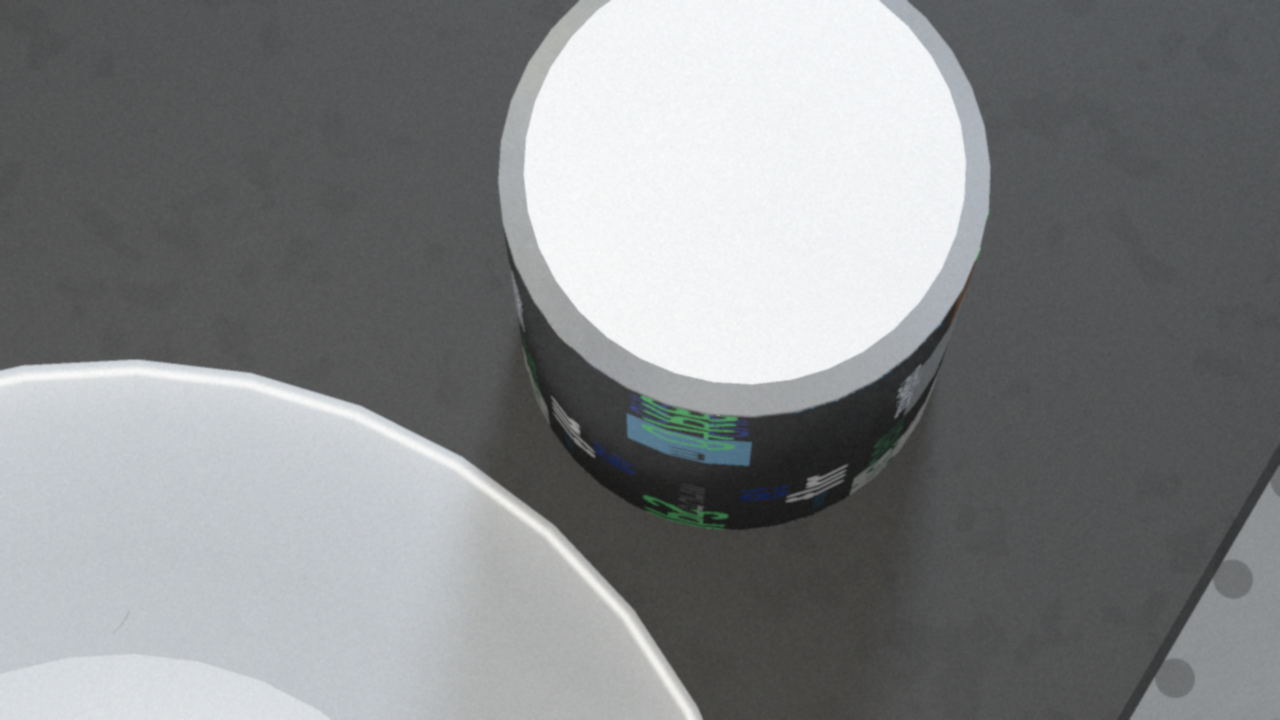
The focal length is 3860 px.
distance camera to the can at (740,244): 57.4 centimetres
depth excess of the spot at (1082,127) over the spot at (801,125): 11.4 centimetres
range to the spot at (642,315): 57.1 centimetres
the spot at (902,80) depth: 57.9 centimetres
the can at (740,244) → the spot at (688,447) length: 4.2 centimetres
